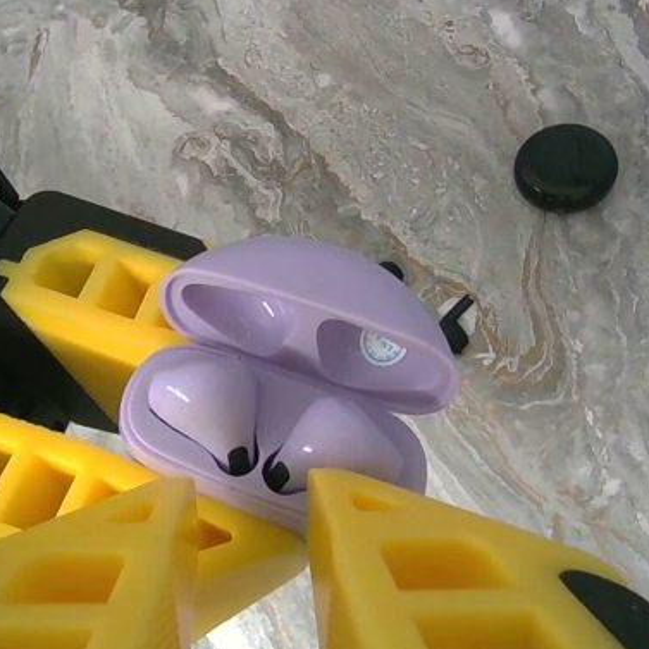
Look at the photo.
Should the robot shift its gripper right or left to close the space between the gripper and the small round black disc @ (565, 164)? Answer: right
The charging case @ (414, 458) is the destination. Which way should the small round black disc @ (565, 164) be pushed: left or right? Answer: left
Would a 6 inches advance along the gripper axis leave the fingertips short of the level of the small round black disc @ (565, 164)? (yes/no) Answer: yes
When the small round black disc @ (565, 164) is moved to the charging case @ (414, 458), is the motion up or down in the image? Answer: down
